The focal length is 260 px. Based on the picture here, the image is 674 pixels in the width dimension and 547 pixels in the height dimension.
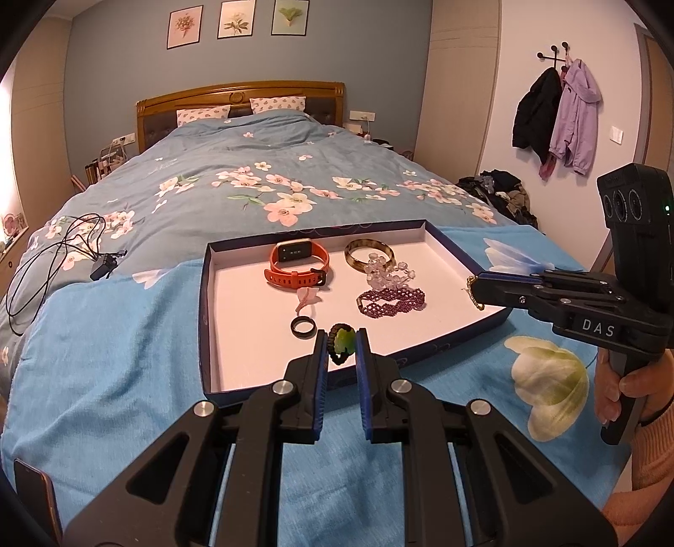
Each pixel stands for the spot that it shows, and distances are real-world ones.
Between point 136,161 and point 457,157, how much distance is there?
236.2 cm

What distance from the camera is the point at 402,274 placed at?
29.7cm

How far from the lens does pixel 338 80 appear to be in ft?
5.964

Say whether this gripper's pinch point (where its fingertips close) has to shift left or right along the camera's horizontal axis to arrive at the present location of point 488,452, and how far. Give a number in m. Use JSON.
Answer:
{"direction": "right", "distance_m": 0.039}

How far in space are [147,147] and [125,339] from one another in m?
2.213

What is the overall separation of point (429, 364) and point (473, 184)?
1.724 metres

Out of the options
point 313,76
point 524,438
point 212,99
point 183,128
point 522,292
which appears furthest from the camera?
point 313,76

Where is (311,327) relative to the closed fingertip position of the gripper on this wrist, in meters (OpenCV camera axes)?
(-0.025, 0.016, 0.096)

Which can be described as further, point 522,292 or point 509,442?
point 522,292

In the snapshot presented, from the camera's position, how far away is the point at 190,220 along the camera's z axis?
45.1 cm

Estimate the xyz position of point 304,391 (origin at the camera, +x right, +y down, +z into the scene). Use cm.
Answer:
(-1.2, 4.0, 8.0)

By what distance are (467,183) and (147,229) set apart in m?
1.814

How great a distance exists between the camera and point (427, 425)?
0.198ft

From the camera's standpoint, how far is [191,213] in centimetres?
46.6

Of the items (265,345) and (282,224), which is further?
(282,224)

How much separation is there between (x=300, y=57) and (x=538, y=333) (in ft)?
7.765

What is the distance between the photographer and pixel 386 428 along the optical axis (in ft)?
0.214

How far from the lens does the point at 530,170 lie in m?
1.295

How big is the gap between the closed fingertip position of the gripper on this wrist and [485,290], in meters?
0.103

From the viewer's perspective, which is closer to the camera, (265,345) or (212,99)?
(265,345)

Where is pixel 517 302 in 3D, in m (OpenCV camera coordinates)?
(0.113, 0.020, 0.137)

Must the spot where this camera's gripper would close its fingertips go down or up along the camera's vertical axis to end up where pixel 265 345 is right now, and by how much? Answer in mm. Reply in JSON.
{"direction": "down", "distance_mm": 28}

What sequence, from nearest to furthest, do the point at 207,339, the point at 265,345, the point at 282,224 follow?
the point at 207,339
the point at 265,345
the point at 282,224

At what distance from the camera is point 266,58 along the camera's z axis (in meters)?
1.517

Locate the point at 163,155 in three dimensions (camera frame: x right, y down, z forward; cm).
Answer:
(-96.5, -63.6, 107.0)

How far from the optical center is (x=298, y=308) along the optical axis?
23.9 centimetres

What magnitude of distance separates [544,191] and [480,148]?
2.197 feet
